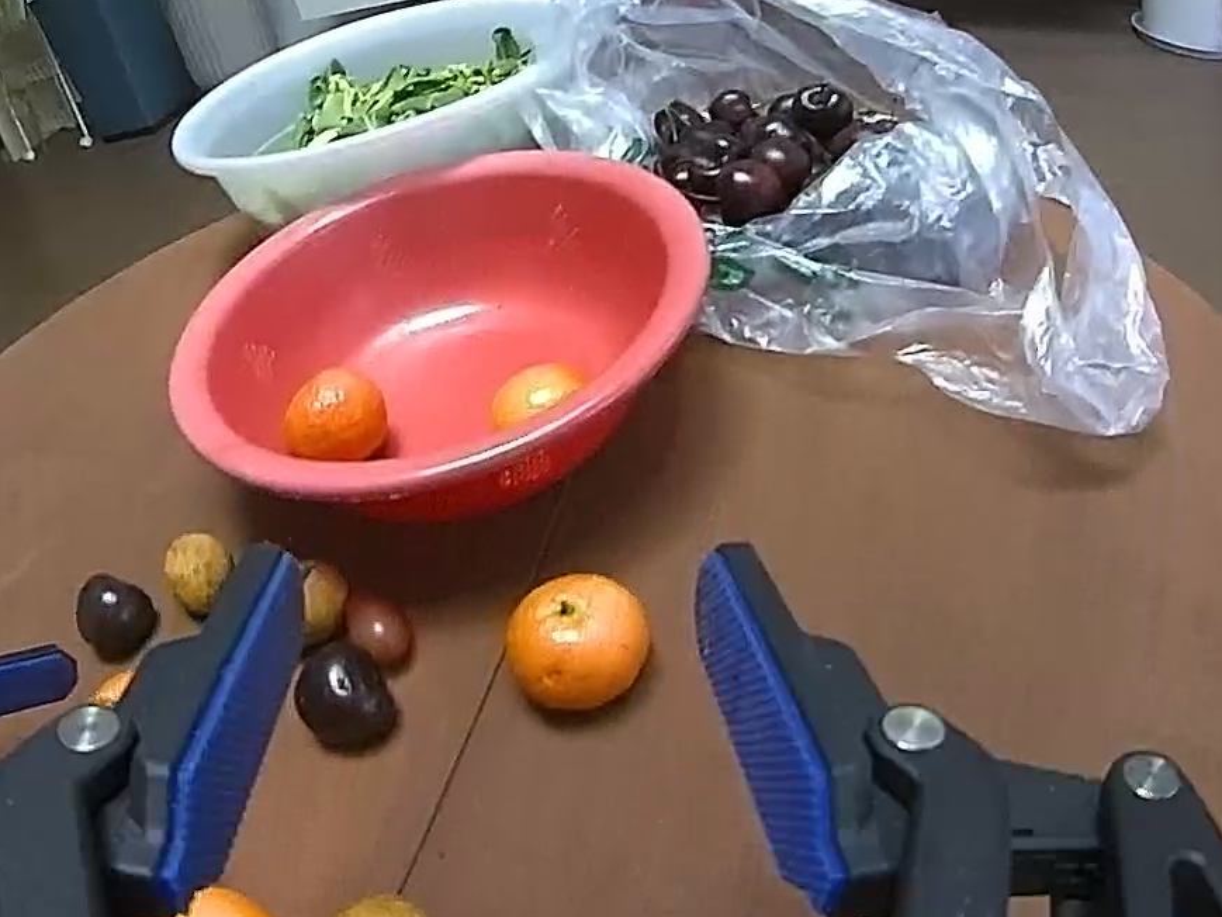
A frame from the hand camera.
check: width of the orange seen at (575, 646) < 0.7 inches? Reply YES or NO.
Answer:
NO
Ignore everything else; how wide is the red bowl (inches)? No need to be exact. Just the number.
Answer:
7
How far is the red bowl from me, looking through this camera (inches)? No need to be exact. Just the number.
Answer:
15
